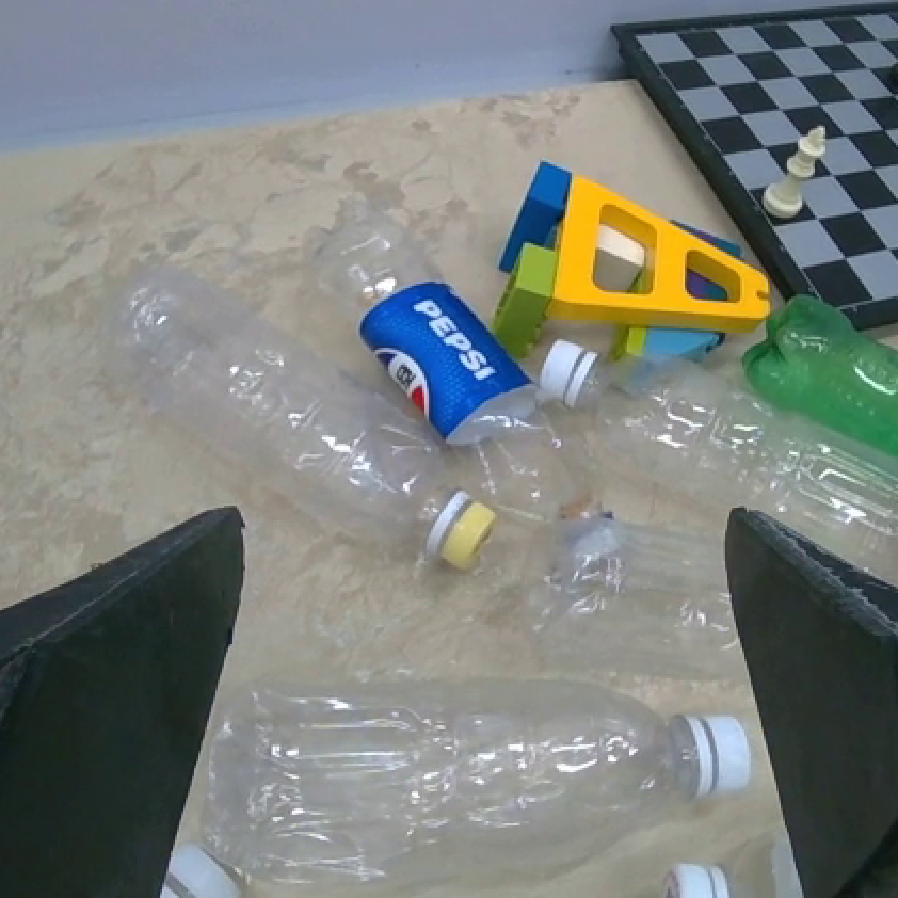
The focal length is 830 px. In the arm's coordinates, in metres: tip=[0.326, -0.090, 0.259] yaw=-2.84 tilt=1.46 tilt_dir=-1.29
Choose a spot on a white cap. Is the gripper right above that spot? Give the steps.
White cap: at (568, 365)
Spot straight below the gripper: (435, 771)
Gap right in the picture ≈ 0.056 m
Gap up in the picture ≈ 0.191 m
Picture right, in the arm's axes = (cos(yaw), sin(yaw)) = (cos(-2.84), sin(-2.84)) = (-0.955, -0.297)
Picture up, in the arm's axes = (-sin(yaw), cos(yaw)) = (0.297, -0.955)
Move = gap right * picture right + gap up * picture up = 0.056 * (-0.955, -0.297) + 0.191 * (0.297, -0.955) = (0.003, -0.199) m
Goal = tip + move = (0.326, -0.090) + (0.003, -0.199) = (0.329, -0.289) m
Length of the move = sqrt(0.003^2 + (-0.199)^2) = 0.199 m
Lined up (within 0.02 m)? 0.199 >= 0.02, so no
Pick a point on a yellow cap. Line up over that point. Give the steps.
Yellow cap: at (468, 532)
Spot straight below the gripper: (435, 771)
Gap right in the picture ≈ 0.009 m
Gap up in the picture ≈ 0.098 m
Picture right, in the arm's axes = (cos(yaw), sin(yaw)) = (cos(-2.84), sin(-2.84)) = (-0.955, -0.297)
Picture up, in the arm's axes = (-sin(yaw), cos(yaw)) = (0.297, -0.955)
Move = gap right * picture right + gap up * picture up = 0.009 * (-0.955, -0.297) + 0.098 * (0.297, -0.955) = (0.021, -0.096) m
Goal = tip + move = (0.326, -0.090) + (0.021, -0.096) = (0.347, -0.186) m
Length of the move = sqrt(0.021^2 + (-0.096)^2) = 0.098 m
Lined up already (within 0.02 m)? 0.098 >= 0.02, so no
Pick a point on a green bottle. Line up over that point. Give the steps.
Green bottle: at (815, 365)
Spot straight below the gripper: (435, 771)
Gap right in the picture ≈ 0.185 m
Gap up in the picture ≈ 0.195 m
Picture right, in the arm's axes = (cos(yaw), sin(yaw)) = (cos(-2.84), sin(-2.84)) = (-0.955, -0.297)
Picture up, in the arm's axes = (-sin(yaw), cos(yaw)) = (0.297, -0.955)
Move = gap right * picture right + gap up * picture up = 0.185 * (-0.955, -0.297) + 0.195 * (0.297, -0.955) = (-0.119, -0.241) m
Goal = tip + move = (0.326, -0.090) + (-0.119, -0.241) = (0.207, -0.331) m
Length of the move = sqrt((-0.119)^2 + (-0.241)^2) = 0.269 m
Lined up already (within 0.02 m)? 0.269 >= 0.02, so no
